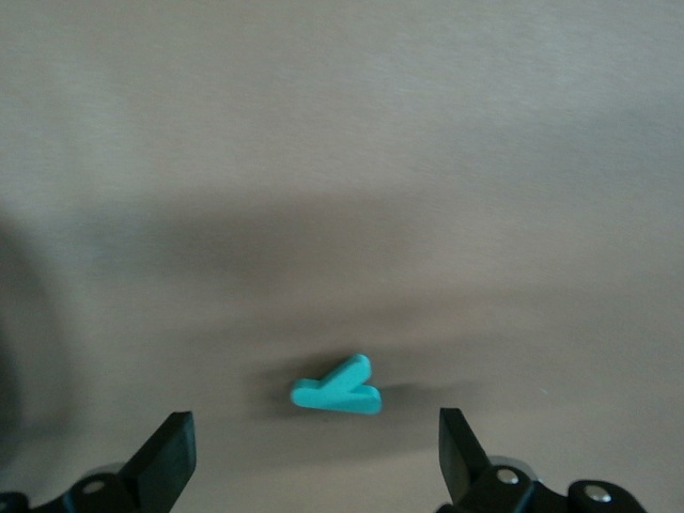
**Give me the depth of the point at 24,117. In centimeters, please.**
14.5 cm

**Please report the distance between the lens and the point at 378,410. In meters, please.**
0.175 m

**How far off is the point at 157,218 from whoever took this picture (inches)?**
6.1 in

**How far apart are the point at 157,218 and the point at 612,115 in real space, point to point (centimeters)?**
17.0 cm

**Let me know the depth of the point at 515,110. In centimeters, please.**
14.6 cm

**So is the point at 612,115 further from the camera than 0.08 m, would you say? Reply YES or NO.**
YES

